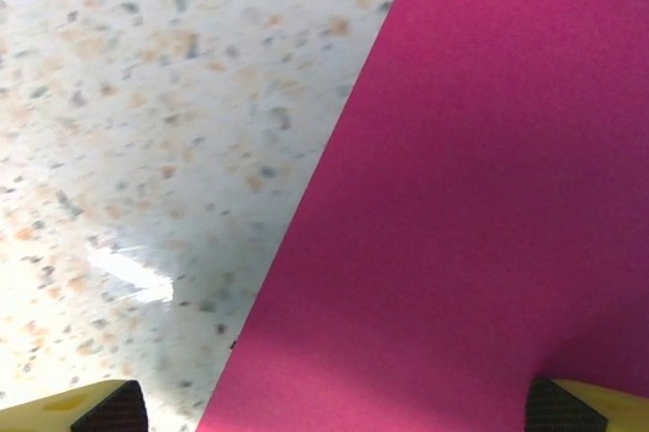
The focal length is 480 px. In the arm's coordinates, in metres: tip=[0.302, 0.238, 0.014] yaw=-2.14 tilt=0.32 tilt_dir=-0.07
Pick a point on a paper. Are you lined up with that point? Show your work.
Paper: pixel (510, 234)
Spot straight below the gripper: (341, 387)
Error right in the image ~ 0.031 m
Error up in the image ~ 0.033 m
Image right, in the arm's axes = (cos(yaw), sin(yaw)) = (cos(-2.14), sin(-2.14)) = (-0.539, -0.842)
Image up, in the arm's axes = (-sin(yaw), cos(yaw)) = (0.842, -0.539)
Move = error right * image right + error up * image up = 0.031 * (-0.539, -0.842) + 0.033 * (0.842, -0.539) = (0.011, -0.044) m
New position = tip + move = (0.302, 0.238) + (0.011, -0.044) = (0.313, 0.194) m
Distance to move = sqrt(0.011**2 + (-0.044)**2) = 0.045 m
Lined up (within 0.02 m)? 0.045 >= 0.02, so no
